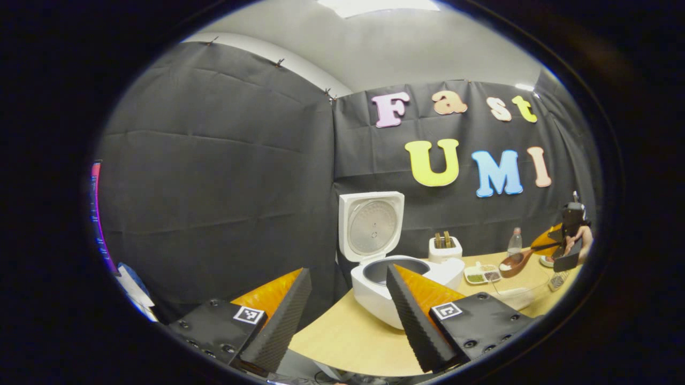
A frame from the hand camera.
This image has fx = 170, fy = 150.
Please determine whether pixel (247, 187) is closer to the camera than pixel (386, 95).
Yep.

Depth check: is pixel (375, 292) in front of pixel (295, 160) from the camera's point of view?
Yep.

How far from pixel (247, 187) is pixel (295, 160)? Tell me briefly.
The Euclidean distance from pixel (295, 160) to pixel (247, 187) measures 14.8 inches.

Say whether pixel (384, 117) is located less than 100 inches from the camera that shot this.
Yep.

